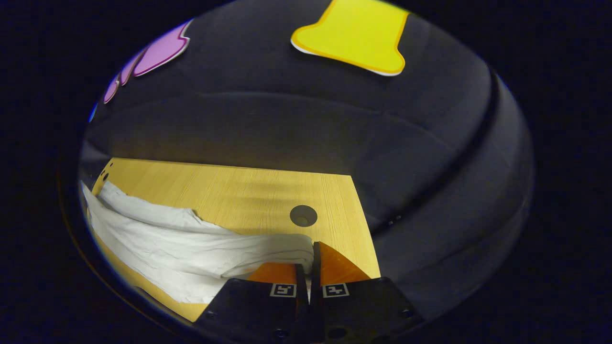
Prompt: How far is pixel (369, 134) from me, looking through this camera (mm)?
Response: 263 mm.

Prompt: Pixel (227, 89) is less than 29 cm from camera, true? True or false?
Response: True.

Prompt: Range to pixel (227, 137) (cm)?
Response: 25 cm.

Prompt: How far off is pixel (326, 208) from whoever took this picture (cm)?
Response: 27 cm.

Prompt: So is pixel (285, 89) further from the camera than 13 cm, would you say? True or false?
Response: True.

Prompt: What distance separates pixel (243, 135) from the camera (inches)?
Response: 10 in.

